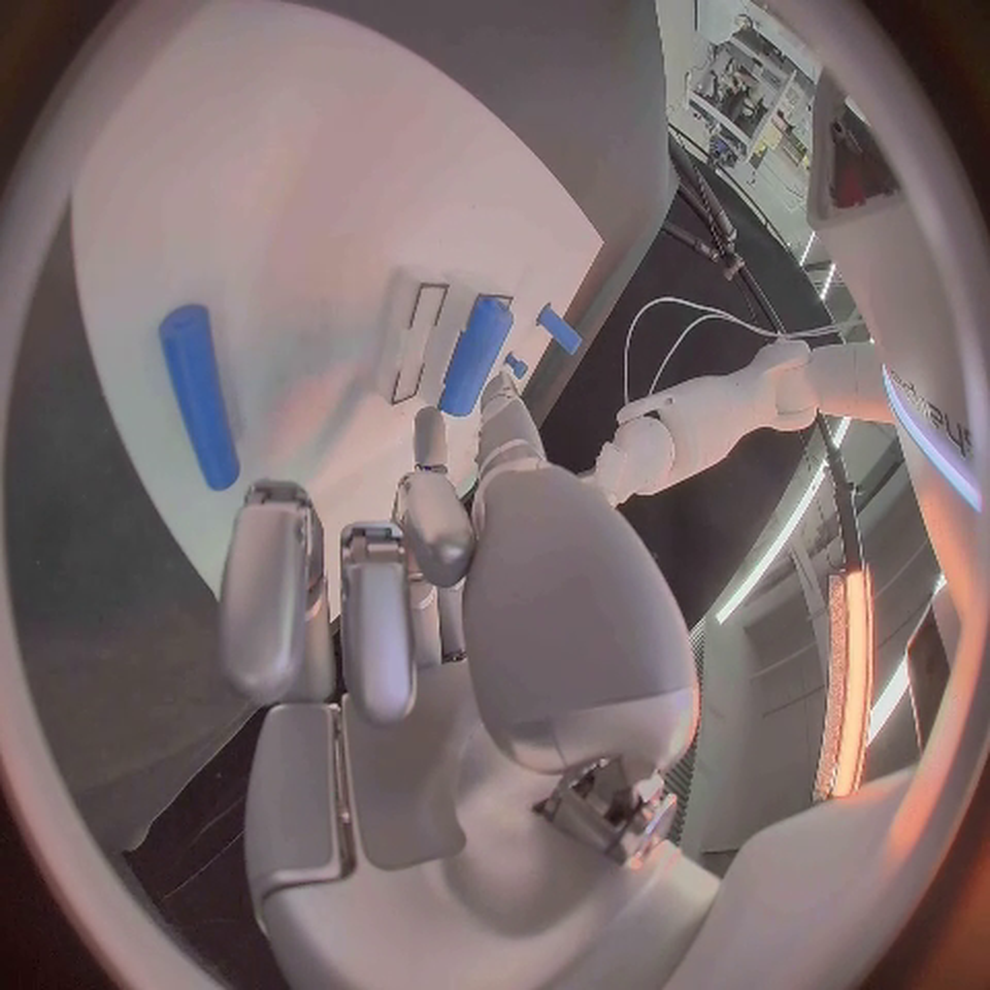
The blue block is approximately 2 centimetres in width.
